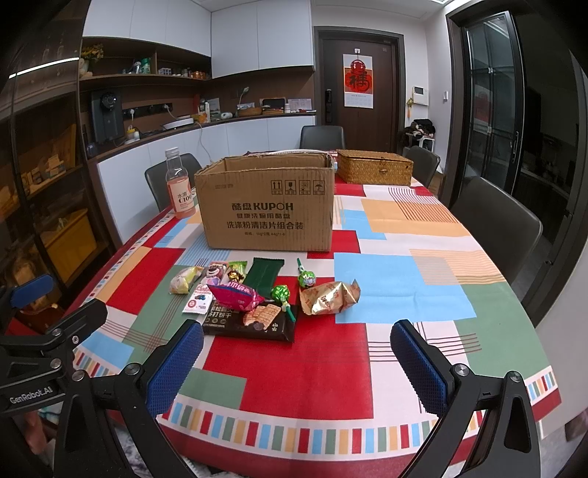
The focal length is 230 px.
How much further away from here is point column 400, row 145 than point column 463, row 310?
About 6.2 ft.
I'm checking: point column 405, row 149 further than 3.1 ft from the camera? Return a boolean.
True
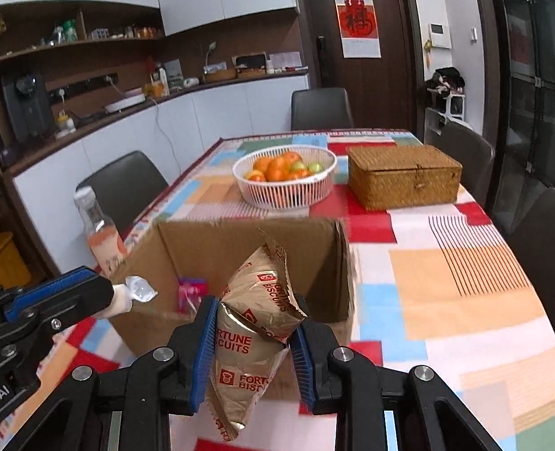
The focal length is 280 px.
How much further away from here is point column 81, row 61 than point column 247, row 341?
About 3.6 ft.
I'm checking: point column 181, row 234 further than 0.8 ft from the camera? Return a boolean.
True
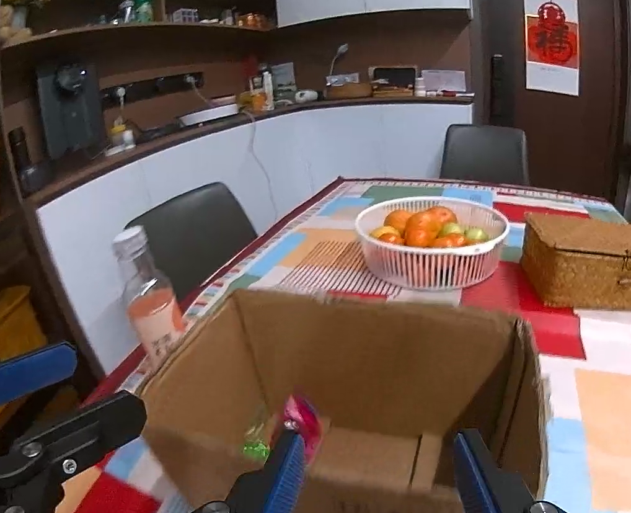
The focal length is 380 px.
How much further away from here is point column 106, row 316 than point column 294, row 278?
About 1.2 ft.
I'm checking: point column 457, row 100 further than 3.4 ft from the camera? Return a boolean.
True
